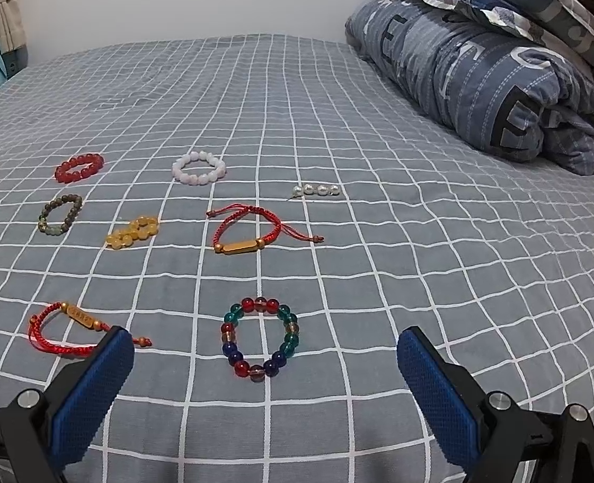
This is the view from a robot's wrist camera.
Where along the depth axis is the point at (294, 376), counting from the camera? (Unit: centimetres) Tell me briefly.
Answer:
The point at (294, 376) has a depth from the camera of 19.6 centimeters.
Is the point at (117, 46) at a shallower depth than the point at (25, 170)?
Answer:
nope
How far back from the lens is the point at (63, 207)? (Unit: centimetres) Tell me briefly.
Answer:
The point at (63, 207) has a depth from the camera of 30.4 centimeters.
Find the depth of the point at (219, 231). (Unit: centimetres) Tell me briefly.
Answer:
In this image, the depth of the point at (219, 231) is roughly 29.7 centimeters.
